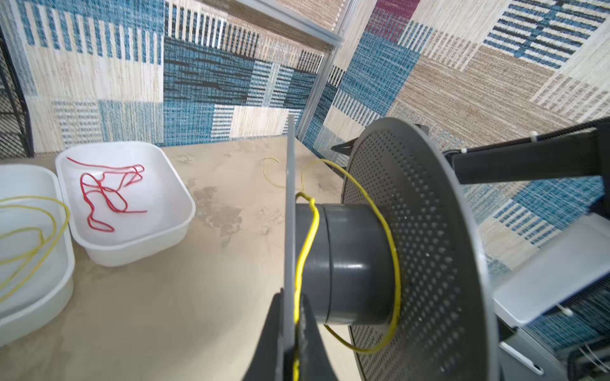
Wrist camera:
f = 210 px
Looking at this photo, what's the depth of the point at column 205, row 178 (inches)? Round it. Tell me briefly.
About 22 in from the camera.
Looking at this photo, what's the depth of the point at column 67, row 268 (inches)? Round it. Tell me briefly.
About 10 in from the camera.
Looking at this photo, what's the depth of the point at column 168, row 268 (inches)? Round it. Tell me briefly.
About 14 in from the camera.
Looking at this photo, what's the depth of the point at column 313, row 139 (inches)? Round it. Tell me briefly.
About 38 in from the camera.
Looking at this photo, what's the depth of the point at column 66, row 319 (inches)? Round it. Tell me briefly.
About 11 in from the camera.
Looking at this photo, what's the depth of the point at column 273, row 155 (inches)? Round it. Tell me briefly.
About 30 in from the camera.
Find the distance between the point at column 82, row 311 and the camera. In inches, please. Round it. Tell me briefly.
I'd say 11 in.
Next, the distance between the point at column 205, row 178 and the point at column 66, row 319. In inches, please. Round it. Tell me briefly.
Around 13 in, point to point.
